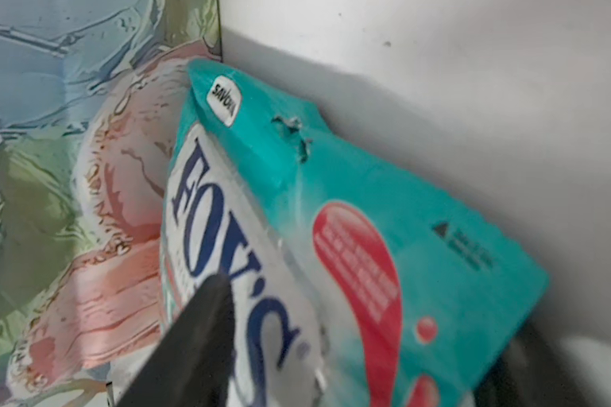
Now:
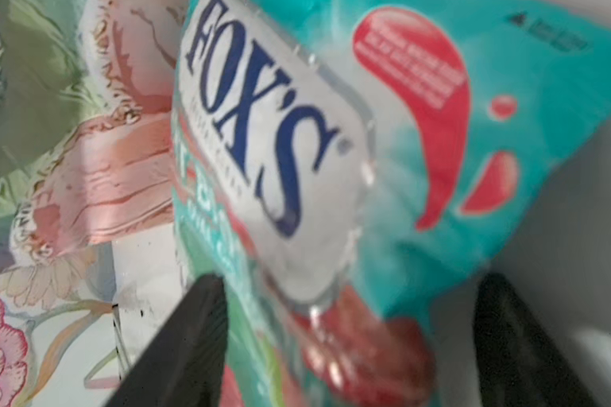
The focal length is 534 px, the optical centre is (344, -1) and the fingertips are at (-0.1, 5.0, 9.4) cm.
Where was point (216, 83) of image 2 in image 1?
[197, 247]
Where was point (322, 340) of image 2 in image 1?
out of view
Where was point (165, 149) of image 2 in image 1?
[154, 277]
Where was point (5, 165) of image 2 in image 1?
[3, 308]
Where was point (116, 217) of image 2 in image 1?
[108, 342]
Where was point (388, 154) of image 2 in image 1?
[338, 363]
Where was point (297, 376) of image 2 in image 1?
out of view
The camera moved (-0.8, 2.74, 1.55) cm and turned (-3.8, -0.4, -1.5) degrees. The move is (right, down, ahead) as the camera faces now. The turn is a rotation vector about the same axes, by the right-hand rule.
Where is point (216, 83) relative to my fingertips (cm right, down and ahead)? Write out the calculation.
In image 1: (197, 247)
Lens distortion: small, but non-square pixels can throw off triangulation
Depth by eye ≈ 11.8 cm
Right of the camera ≈ -2.8 cm
Down from the camera ≈ 1.7 cm
Offset = (right, down, depth) - fingertips = (-2.8, 1.7, 11.8) - (-0.1, 5.0, 9.4) = (-2.7, -3.3, 2.4) cm
Would closing now pinch that exact spot? no
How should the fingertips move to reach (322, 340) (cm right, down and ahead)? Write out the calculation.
In image 1: out of view, so can't triangulate
Depth by eye ≈ 7.9 cm
Right of the camera ≈ -0.3 cm
Down from the camera ≈ 4.8 cm
Offset = (right, down, depth) - fingertips = (-0.3, 4.8, 7.9) - (-0.1, 5.0, 9.4) = (-0.2, -0.2, -1.5) cm
Would closing now pinch that exact spot? yes
